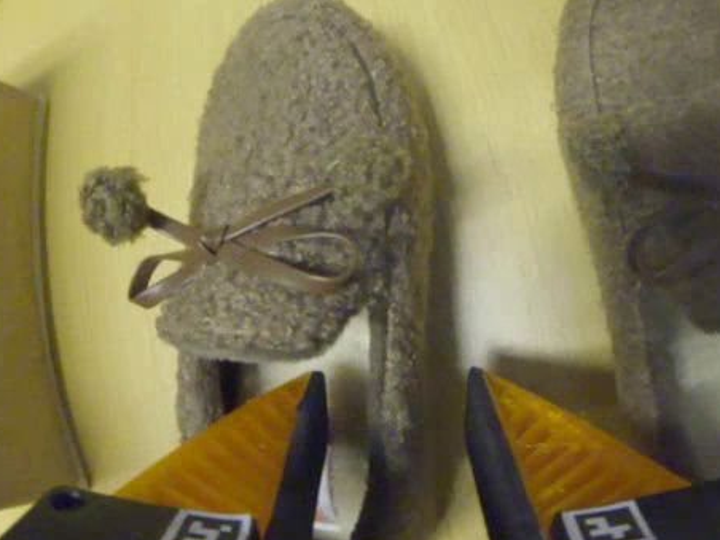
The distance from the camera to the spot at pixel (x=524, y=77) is 0.179 m.
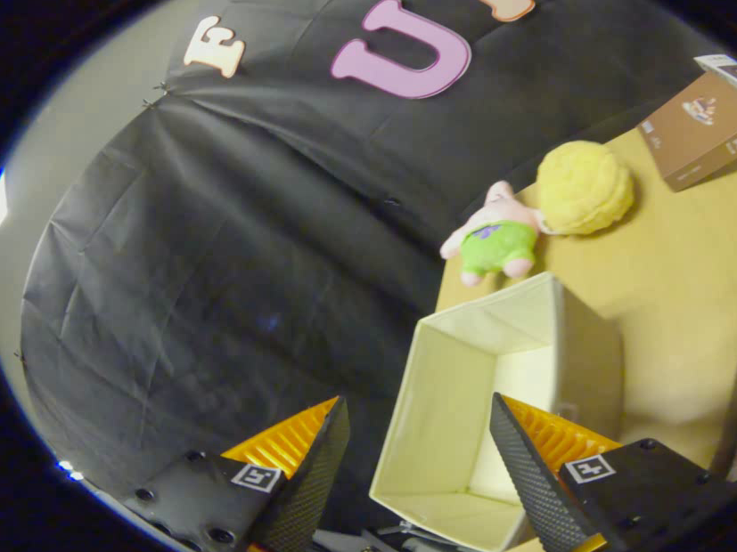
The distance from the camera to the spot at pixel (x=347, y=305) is 0.814 m.
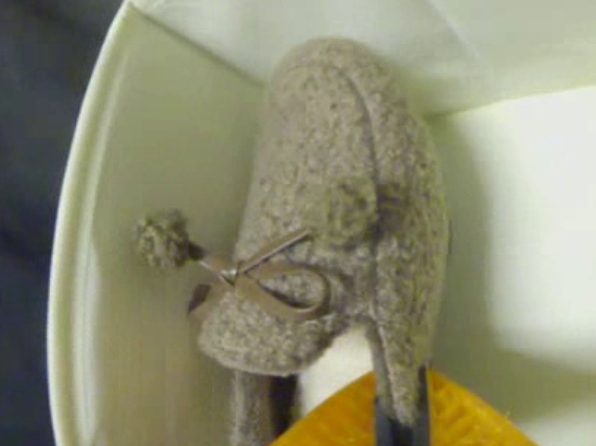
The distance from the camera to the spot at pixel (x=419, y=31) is 0.159 m.
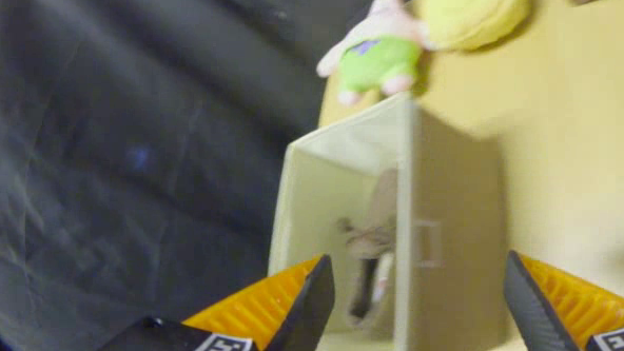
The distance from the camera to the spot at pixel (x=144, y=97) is 0.774 m.
